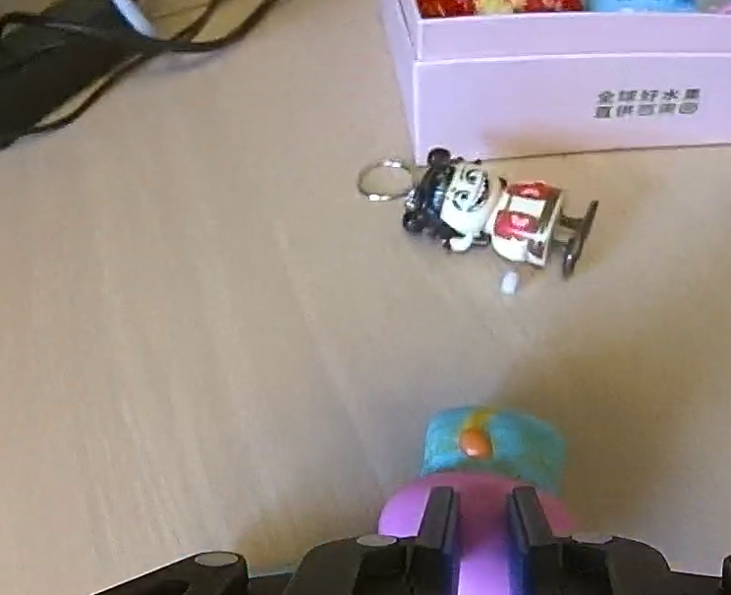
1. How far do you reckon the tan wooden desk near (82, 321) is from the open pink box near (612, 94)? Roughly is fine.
23cm
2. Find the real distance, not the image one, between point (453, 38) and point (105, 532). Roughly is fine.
21cm
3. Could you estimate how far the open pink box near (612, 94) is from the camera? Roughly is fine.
29cm
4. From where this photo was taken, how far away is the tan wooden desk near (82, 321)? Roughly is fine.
27cm
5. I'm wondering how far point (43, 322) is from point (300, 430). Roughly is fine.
12cm
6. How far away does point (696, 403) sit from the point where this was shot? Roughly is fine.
22cm
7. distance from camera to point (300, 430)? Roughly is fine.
23cm
